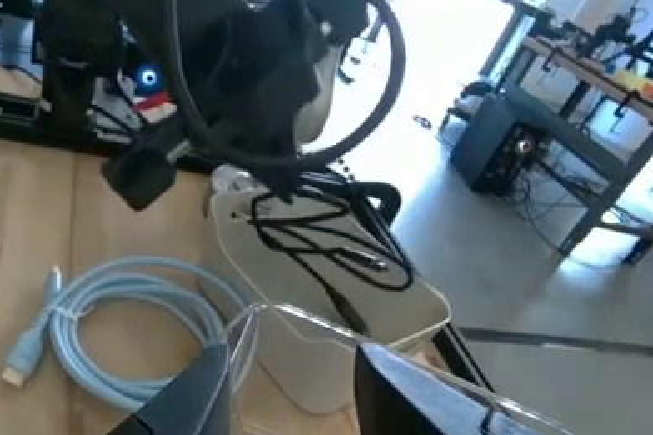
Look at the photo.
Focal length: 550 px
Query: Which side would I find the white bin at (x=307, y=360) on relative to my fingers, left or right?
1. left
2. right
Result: 2.
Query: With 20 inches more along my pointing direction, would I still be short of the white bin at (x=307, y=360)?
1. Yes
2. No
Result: 2.
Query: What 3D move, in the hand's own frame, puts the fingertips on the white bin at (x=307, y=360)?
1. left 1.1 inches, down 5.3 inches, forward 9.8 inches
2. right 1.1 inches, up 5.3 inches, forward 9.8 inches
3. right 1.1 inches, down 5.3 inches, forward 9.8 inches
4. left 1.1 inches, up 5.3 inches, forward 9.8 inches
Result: 3.
